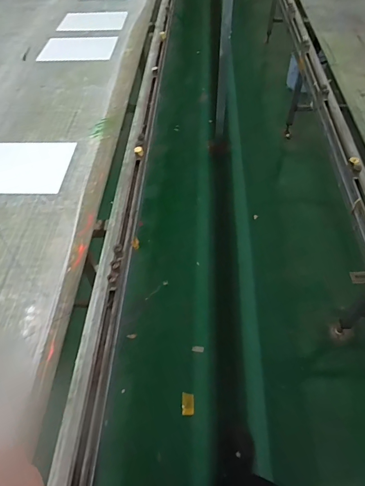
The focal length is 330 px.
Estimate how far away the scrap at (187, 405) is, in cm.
133.8
